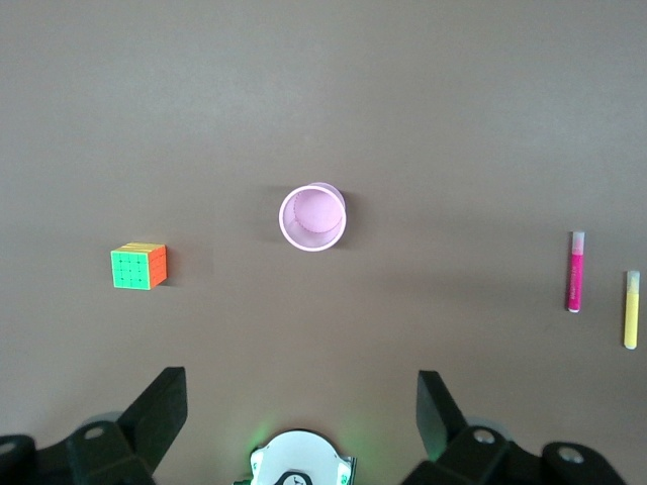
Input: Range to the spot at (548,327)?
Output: 64.3 centimetres.
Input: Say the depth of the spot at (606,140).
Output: Roughly 56.8 centimetres from the viewpoint.
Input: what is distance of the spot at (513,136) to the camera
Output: The depth is 57.6 centimetres.
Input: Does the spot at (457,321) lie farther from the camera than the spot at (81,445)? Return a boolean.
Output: True
